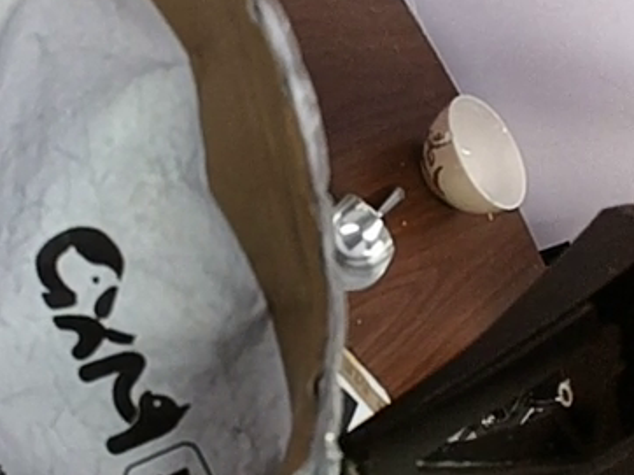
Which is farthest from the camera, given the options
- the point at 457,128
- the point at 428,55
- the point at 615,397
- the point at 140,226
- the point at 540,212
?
the point at 540,212

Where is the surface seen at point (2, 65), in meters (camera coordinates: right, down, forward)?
(-0.059, -0.034, 0.099)

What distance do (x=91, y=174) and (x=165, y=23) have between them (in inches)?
1.06

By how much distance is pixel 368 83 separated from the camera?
57.0 centimetres

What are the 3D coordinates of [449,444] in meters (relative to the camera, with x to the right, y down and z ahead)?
(0.028, 0.042, 0.114)

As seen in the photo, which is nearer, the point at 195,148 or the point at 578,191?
the point at 195,148

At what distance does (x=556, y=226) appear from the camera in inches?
28.18

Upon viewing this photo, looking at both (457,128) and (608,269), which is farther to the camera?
(457,128)

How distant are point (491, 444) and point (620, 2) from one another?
629mm

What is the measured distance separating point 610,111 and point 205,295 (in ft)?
2.17

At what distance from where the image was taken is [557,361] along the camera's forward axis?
0.337 ft

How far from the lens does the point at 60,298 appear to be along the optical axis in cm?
9.3

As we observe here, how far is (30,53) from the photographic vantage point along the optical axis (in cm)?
9.6

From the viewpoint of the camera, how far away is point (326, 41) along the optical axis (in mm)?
553

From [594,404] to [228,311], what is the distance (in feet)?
0.27

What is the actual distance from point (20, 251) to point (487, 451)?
0.324 feet

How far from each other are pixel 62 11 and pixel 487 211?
1.636 feet

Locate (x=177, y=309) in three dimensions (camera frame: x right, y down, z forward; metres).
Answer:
(-0.022, 0.011, 0.093)

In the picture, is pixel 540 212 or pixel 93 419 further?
pixel 540 212

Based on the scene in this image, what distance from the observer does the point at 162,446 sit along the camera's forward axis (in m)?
0.10

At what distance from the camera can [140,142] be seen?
90 millimetres

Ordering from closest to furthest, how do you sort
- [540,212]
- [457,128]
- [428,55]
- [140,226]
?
[140,226], [457,128], [428,55], [540,212]

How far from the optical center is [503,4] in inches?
26.00
